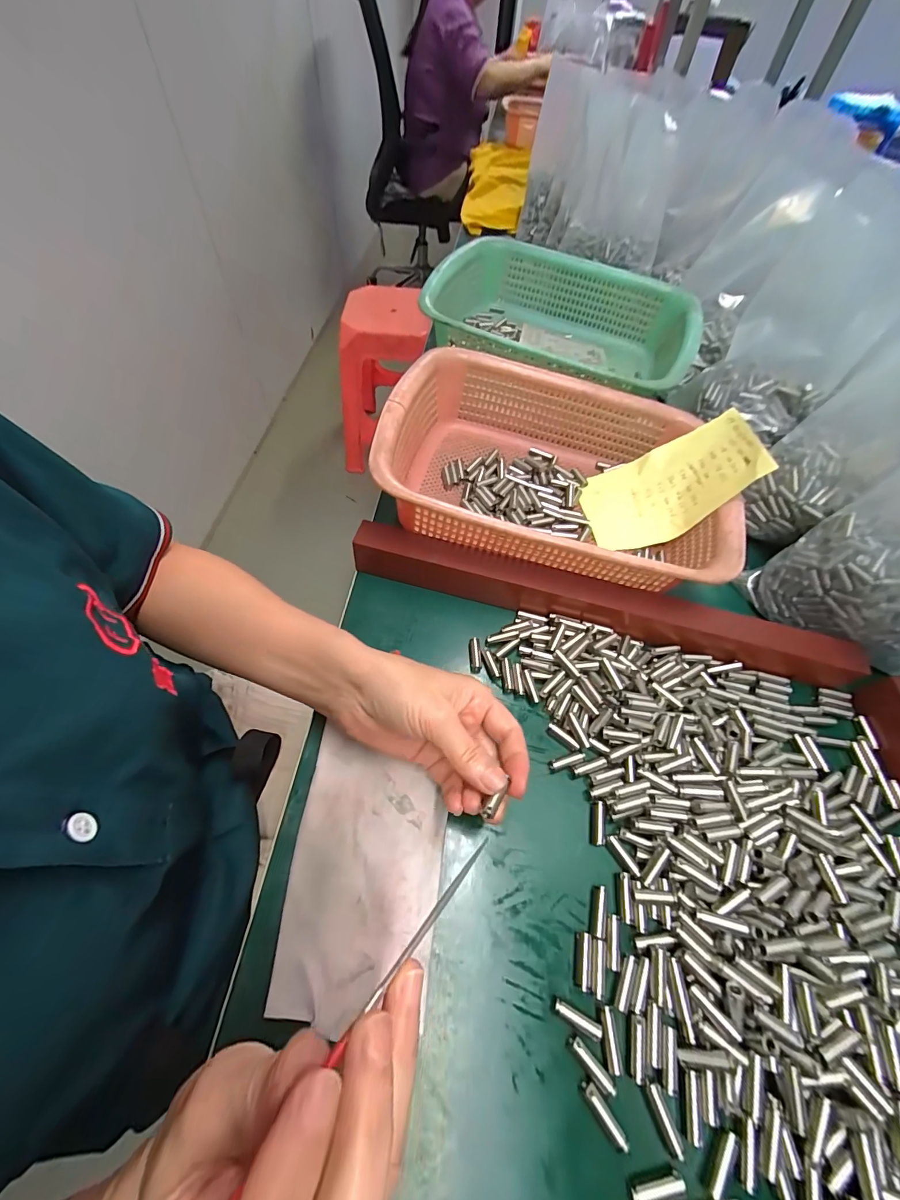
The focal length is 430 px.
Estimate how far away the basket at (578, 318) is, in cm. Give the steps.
Edge pixels: (425, 282), (698, 350)
True size: about 32.8 cm
Size in pixels = sqrt((698 - 425)^2 + (350 - 282)^2) = 281 px
Depth = focal length * true size / size in pixels = 430 * 32.8 / 281 = 50.2 cm
